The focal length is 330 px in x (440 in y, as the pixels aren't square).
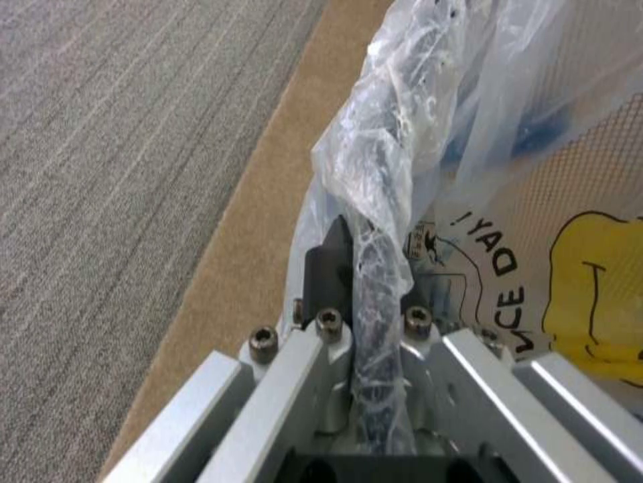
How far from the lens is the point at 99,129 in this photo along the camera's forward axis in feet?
1.870

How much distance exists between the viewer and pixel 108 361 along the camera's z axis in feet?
1.438

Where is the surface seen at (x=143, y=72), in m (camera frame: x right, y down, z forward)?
(-0.355, -0.251, 0.639)

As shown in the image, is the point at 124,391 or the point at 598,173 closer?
the point at 598,173

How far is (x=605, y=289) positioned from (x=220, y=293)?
1.480 feet

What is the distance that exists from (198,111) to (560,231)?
60.7 cm

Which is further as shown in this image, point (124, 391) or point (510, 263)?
point (124, 391)

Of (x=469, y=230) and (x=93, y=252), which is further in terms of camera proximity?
(x=93, y=252)

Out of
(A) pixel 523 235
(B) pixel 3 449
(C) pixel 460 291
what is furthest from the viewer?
(B) pixel 3 449

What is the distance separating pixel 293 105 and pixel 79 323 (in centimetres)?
47.3

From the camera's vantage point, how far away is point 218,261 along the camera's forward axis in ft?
1.713

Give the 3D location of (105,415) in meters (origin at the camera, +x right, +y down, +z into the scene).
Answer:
(-0.280, 0.167, 0.414)

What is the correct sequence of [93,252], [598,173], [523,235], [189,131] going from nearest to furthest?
[598,173]
[523,235]
[93,252]
[189,131]

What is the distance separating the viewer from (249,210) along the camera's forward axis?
1.869 ft

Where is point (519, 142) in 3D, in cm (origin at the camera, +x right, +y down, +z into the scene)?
(11.7, -4.5, 19.5)

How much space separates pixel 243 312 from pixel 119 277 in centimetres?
18.7

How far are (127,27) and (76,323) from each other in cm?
48.2

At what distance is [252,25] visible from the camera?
2.493 feet

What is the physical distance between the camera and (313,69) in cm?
74.4

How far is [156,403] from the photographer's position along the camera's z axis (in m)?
0.427

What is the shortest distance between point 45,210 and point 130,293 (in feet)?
0.570

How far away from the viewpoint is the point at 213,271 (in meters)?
0.514

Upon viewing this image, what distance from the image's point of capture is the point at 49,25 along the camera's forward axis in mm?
631
